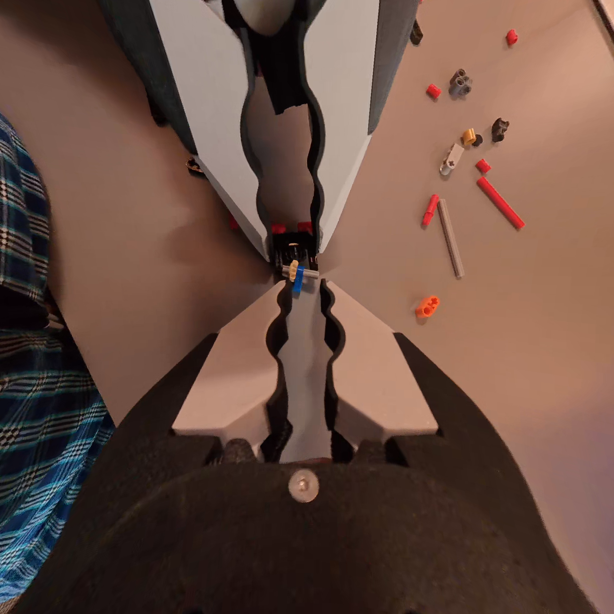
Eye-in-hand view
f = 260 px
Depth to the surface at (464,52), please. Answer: 21 centimeters
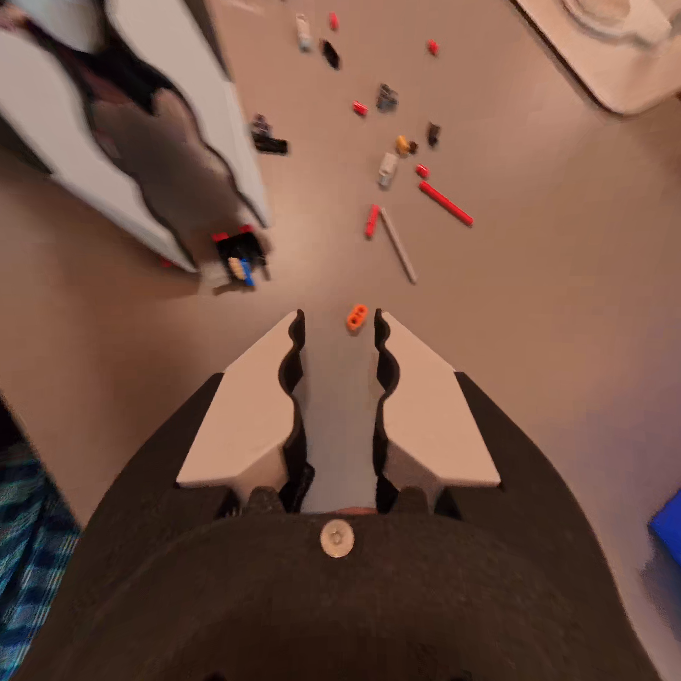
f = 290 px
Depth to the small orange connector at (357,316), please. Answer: 17 centimeters
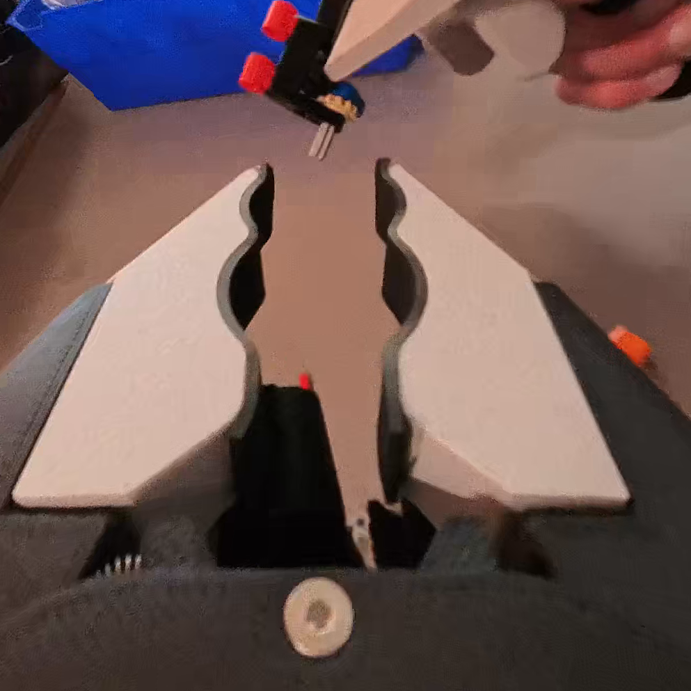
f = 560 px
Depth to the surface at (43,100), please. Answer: 49 centimeters
